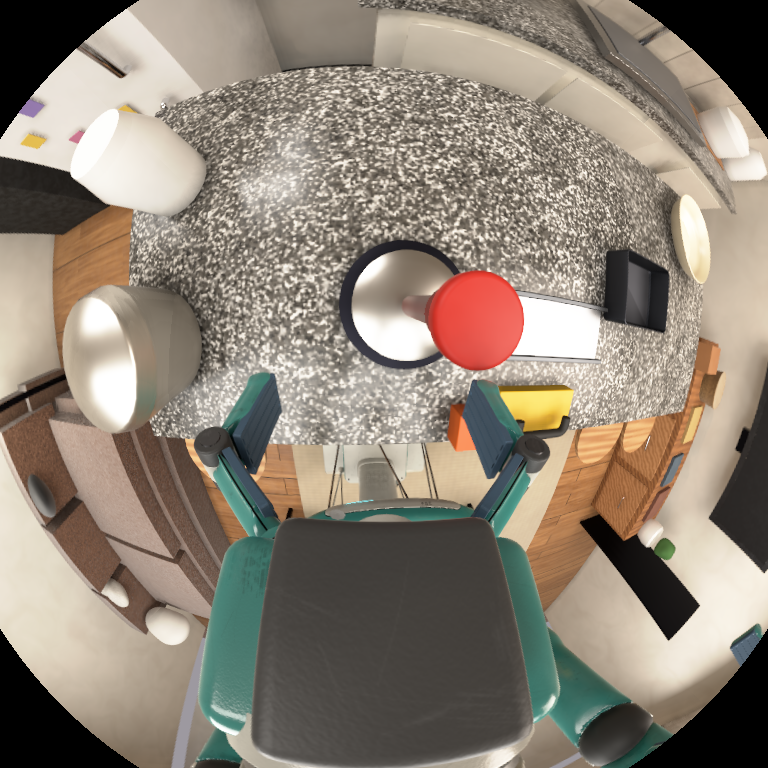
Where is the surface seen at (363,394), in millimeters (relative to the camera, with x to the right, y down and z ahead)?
(-31, 16, 408)

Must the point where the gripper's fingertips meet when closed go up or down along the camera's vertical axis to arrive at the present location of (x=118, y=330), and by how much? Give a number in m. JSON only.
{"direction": "up", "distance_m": 0.063}

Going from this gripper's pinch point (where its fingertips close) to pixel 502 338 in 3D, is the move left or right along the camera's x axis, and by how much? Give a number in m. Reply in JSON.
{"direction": "right", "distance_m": 0.066}

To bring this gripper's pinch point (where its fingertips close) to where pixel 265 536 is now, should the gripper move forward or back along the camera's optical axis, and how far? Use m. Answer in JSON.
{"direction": "back", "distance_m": 0.076}

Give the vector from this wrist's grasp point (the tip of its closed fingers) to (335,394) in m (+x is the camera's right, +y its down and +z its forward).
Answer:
(-0.067, 0.010, 0.268)

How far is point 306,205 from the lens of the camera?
315 mm

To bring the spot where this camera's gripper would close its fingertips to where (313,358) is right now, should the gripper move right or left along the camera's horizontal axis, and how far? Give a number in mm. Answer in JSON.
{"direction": "left", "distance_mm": 96}

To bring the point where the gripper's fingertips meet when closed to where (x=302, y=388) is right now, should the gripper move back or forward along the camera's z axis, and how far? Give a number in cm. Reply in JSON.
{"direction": "forward", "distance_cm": 26.1}

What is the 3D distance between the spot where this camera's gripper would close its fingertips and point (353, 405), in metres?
0.280

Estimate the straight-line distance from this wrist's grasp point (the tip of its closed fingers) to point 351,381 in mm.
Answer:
268

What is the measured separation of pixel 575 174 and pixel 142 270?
0.784m

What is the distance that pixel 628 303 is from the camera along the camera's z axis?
391 mm

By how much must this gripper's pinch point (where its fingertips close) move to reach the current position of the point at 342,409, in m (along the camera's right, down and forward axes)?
(-0.058, 0.033, 0.277)

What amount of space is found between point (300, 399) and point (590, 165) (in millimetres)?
699

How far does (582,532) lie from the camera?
206.8cm

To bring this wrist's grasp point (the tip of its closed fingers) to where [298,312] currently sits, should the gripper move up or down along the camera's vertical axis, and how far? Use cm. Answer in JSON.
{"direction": "up", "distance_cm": 10.6}

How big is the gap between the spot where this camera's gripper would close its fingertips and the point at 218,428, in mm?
75

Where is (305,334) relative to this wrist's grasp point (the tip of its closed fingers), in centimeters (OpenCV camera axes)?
(-10.6, -7.5, 23.7)

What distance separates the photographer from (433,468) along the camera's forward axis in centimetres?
154.0

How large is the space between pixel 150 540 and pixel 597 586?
175.53 inches
